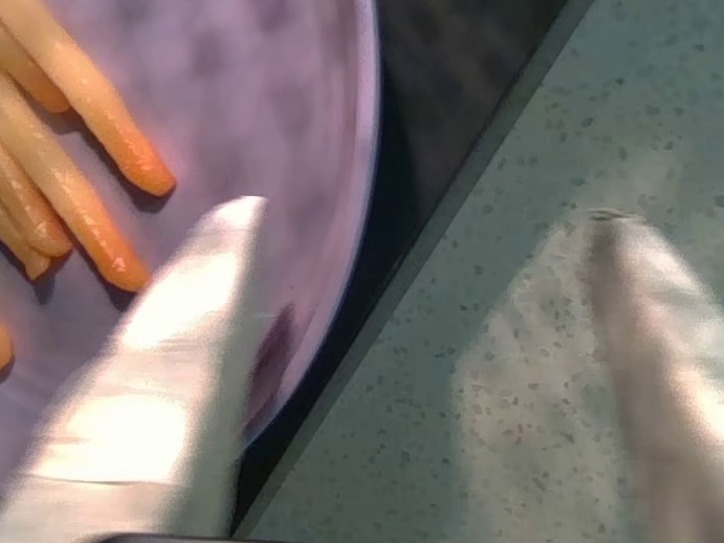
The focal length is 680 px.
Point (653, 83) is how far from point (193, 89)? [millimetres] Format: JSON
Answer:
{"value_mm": 125}
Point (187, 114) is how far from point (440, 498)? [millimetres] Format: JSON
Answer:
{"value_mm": 158}
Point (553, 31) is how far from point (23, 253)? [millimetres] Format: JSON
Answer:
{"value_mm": 148}
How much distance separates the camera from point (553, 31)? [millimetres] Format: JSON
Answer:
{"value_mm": 147}
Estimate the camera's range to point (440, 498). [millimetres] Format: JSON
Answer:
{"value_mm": 243}
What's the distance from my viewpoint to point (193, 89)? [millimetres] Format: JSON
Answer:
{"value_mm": 170}
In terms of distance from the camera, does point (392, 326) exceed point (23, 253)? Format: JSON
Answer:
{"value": true}
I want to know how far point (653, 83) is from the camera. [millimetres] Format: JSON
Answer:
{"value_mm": 186}
